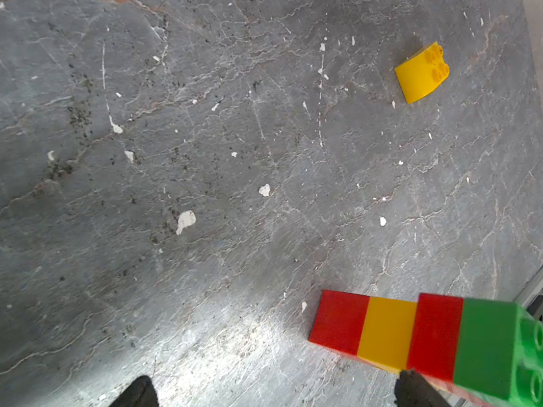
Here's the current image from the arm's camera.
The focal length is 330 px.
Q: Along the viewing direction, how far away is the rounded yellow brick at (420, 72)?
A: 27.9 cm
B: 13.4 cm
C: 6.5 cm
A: A
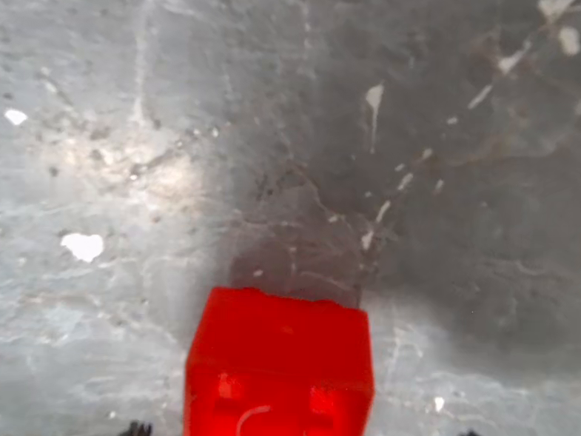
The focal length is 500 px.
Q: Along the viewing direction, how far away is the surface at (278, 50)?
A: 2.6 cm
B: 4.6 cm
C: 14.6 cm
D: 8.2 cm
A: D
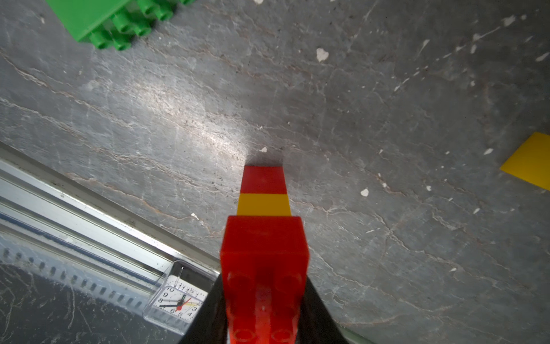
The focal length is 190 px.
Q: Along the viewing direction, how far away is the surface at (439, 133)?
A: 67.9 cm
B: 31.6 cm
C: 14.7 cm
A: C
